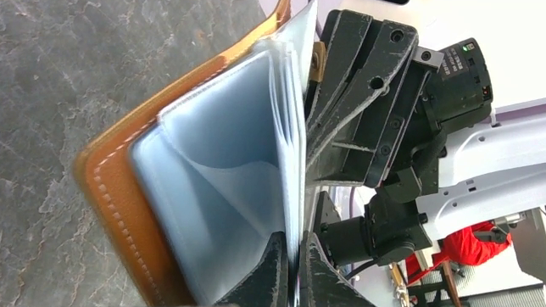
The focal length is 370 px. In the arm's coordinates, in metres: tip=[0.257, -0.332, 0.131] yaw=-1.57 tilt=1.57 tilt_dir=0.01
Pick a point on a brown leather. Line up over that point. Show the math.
Brown leather: pixel (103, 170)
Where the gripper would land: (96, 302)
Gap right in the picture ~ -0.071 m
Gap up in the picture ~ -0.009 m (measured parallel to the ground, though from here the point appears above the landing spot)
Picture right, in the arm's axes = (cos(yaw), sin(yaw)) = (cos(-1.57), sin(-1.57)) = (0.001, -1.000)
Picture up, in the arm's axes = (-sin(yaw), cos(yaw)) = (1.000, 0.001)
Move = gap right * picture right + gap up * picture up = -0.071 * (0.001, -1.000) + (-0.009) * (1.000, 0.001) = (-0.009, 0.071) m
New position = tip + move = (0.257, -0.332) + (-0.009, 0.071) = (0.248, -0.261) m
Length of the move = sqrt((-0.009)**2 + 0.071**2) = 0.072 m
Lined up before moving (within 0.02 m)? 0.072 >= 0.02, so no
